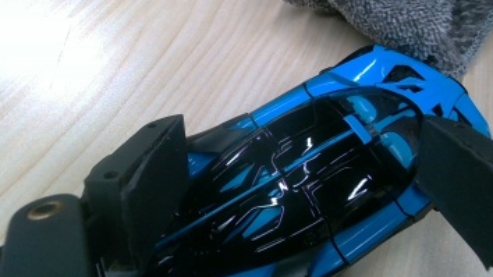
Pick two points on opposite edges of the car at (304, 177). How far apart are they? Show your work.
Actual span ~ 5.3 cm
Edge pixels: (267, 104), (348, 264)
Span in the image = sqrt((348 - 267)**2 + (264 - 104)**2) = 179 px
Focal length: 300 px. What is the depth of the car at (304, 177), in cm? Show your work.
Depth = focal length * actual span / span in the image = 300 * 5.3 / 179 = 8.9 cm
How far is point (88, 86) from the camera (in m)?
0.153
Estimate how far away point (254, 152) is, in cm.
9.0
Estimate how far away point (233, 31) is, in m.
0.171
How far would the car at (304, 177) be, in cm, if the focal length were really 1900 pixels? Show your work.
Depth = focal length * actual span / span in the image = 1900 * 5.3 / 179 = 56.3 cm
